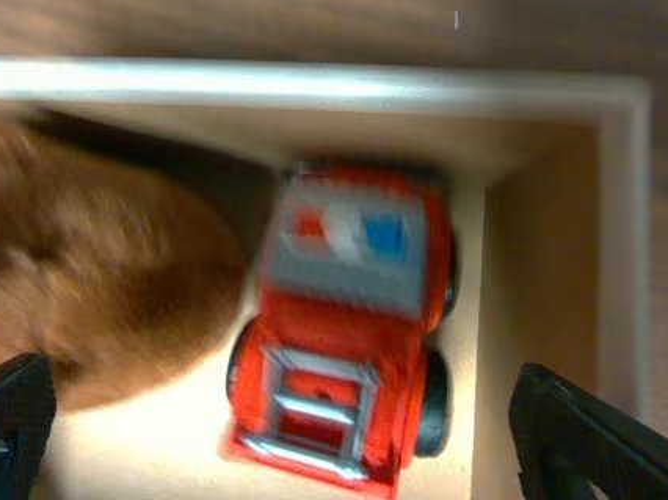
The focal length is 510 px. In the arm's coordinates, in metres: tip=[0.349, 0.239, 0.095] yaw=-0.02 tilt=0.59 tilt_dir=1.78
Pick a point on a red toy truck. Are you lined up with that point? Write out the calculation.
Red toy truck: pixel (336, 376)
Where the gripper would land: (300, 365)
Gap right in the image ≈ 0.010 m
Gap up in the image ≈ -0.003 m
Image right, in the arm's axes = (cos(yaw), sin(yaw)) = (cos(-0.02), sin(-0.02)) = (1.000, -0.020)
Image up, in the arm's axes = (-sin(yaw), cos(yaw)) = (0.020, 1.000)
Move = gap right × image right + gap up × image up = 0.010 × (1.000, -0.020) + (-0.003) × (0.020, 1.000) = (0.010, -0.003) m
Goal = tip + move = (0.349, 0.239) + (0.010, -0.003) = (0.359, 0.236) m
Distance to move = √(0.010² + (-0.003)²) = 0.010 m
Lined up (within 0.02 m)? 0.010 < 0.02, so yes
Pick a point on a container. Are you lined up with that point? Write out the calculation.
Container: pixel (532, 137)
Where the gripper would land: (300, 365)
Gap right in the image ≈ 0.058 m
Gap up in the image ≈ 0.056 m
Image right, in the arm's axes = (cos(yaw), sin(yaw)) = (cos(-0.02), sin(-0.02)) = (1.000, -0.020)
Image up, in the arm's axes = (-sin(yaw), cos(yaw)) = (0.020, 1.000)
Move = gap right × image right + gap up × image up = 0.058 × (1.000, -0.020) + 0.056 × (0.020, 1.000) = (0.059, 0.055) m
Goal = tip + move = (0.349, 0.239) + (0.059, 0.055) = (0.408, 0.294) m
Distance to move = √(0.059² + 0.055²) = 0.081 m
Lined up (within 0.02 m)? 0.081 ≥ 0.02, so no
